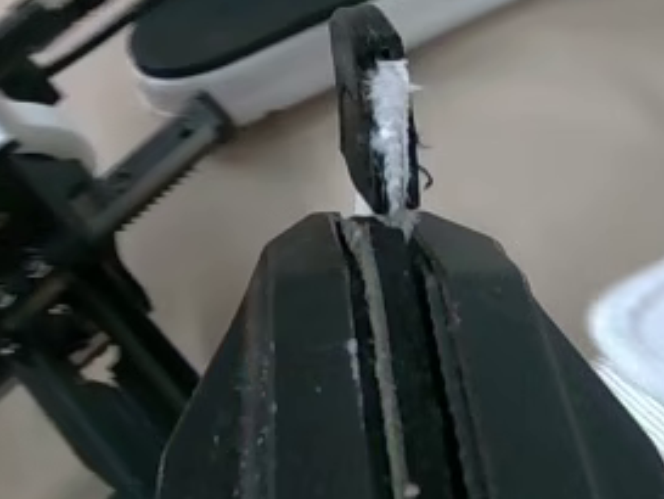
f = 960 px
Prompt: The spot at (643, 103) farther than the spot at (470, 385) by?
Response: About 21.4cm

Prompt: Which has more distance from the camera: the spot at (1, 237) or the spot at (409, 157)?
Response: The spot at (1, 237)

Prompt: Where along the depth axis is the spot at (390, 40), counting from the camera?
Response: About 8.9cm

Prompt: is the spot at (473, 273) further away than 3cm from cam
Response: Yep

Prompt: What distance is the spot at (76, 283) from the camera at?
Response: About 21.1cm

